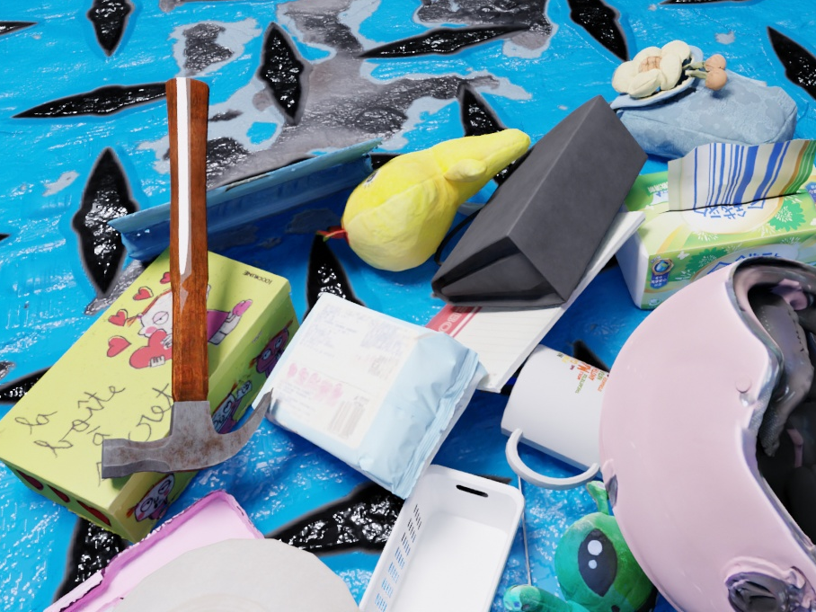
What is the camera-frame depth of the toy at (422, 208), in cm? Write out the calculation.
Edges: (509, 129), (381, 270)
Real span parallel to the image plane: about 17.4 cm
Apparent span = sqrt((509 - 381)^2 + (270 - 129)^2) = 190 px
Focal length: about 820 px
Distance from the camera = focal length * real span / apparent span = 820 * 17.4 / 190 = 75.1 cm
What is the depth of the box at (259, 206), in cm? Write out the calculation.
Edges: (125, 248), (372, 169)
Real span parallel to the image plane: about 23.3 cm
Apparent span = sqrt((372 - 125)^2 + (248 - 169)^2) = 259 px
Distance from the camera = focal length * real span / apparent span = 820 * 23.3 / 259 = 73.8 cm
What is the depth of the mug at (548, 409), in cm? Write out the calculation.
Edges: (552, 348), (552, 489)
Real span parallel to the image plane: about 10.6 cm
Apparent span = 489 - 348 = 141 px
Distance from the camera = focal length * real span / apparent span = 820 * 10.6 / 141 = 61.6 cm
